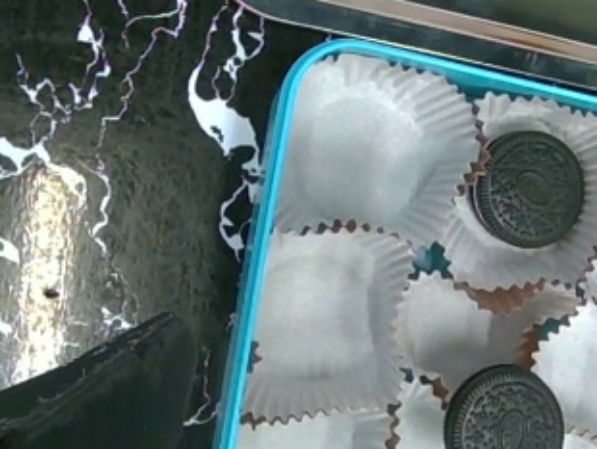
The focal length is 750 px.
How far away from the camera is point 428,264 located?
0.269m

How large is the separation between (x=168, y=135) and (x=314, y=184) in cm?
5.5

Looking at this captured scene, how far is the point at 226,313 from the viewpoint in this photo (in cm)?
29.0

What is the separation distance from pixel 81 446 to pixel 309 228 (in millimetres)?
165

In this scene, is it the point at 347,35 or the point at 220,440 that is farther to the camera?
the point at 347,35

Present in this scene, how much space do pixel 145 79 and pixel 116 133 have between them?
0.86 inches

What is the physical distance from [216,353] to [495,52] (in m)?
0.158

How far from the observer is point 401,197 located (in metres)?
0.287

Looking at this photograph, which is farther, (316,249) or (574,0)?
(574,0)

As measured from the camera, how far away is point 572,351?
0.900ft

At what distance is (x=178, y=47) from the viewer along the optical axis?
11.13 inches

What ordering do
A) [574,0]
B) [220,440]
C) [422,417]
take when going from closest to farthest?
[220,440] < [422,417] < [574,0]

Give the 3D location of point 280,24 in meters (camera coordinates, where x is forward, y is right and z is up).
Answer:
(0.285, -0.006, 0.074)

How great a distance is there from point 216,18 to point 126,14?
0.031 m

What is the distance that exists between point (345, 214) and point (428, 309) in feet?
0.159

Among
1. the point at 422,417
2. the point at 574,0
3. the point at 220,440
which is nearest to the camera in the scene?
the point at 220,440

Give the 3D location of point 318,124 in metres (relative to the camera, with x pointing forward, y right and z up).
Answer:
(0.285, 0.008, 0.037)

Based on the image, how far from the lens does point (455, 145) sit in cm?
27.4

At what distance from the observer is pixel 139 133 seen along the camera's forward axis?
0.283 meters

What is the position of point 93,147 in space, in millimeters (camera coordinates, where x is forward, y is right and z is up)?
(282, -71, 27)

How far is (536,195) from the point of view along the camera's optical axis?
28.1 cm

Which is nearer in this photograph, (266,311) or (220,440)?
(220,440)

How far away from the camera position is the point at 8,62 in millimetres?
278
